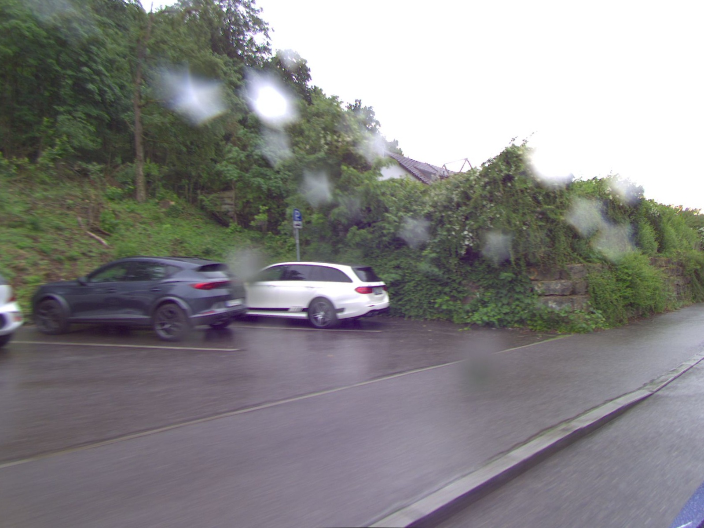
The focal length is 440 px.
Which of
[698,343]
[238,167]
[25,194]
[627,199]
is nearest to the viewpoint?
[698,343]

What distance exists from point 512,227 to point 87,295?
9.17 meters

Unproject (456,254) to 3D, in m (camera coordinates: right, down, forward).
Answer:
(2.82, -0.24, 11.66)

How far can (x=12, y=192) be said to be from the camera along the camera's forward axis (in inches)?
678

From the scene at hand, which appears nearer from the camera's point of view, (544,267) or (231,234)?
(544,267)

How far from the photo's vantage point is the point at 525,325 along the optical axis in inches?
400

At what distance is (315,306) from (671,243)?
652 inches

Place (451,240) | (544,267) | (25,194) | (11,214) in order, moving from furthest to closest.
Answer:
(25,194), (11,214), (451,240), (544,267)

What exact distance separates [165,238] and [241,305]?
31.8 ft

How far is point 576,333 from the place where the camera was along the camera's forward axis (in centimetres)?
910

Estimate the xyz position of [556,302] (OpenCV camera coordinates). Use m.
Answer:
(4.82, 0.87, 10.08)

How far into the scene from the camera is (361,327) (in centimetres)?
972

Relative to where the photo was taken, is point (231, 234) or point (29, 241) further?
point (231, 234)

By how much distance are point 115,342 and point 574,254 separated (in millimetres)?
10614

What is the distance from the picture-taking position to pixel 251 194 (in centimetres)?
1904

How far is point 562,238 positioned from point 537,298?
63.0 inches

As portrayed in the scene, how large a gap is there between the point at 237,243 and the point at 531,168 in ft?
39.1

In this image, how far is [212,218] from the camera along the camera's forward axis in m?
21.6

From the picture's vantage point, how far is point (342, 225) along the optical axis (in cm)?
1782

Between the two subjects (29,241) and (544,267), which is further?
(29,241)

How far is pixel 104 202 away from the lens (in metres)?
16.2

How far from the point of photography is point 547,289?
10.3 m

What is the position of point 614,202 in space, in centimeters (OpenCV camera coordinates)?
(814, -184, 1315)
